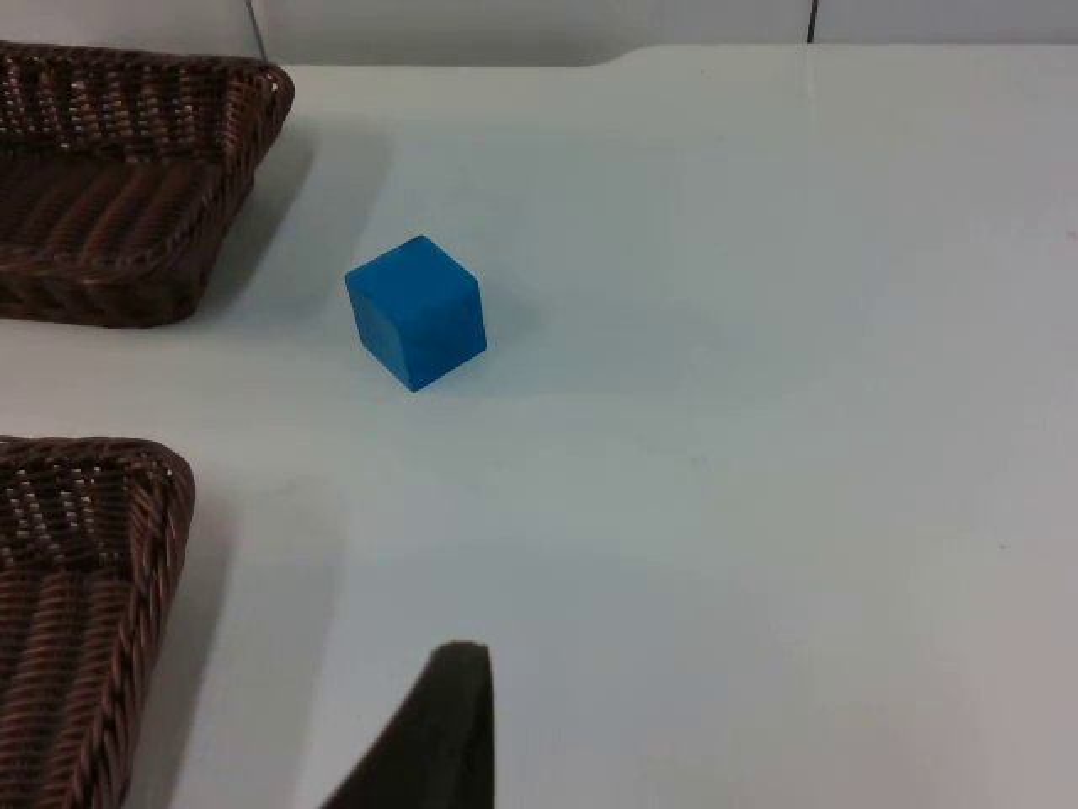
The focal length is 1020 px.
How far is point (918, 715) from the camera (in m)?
0.40
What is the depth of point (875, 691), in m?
0.41
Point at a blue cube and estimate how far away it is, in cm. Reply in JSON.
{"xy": [416, 310], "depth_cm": 49.6}
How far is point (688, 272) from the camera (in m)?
0.57
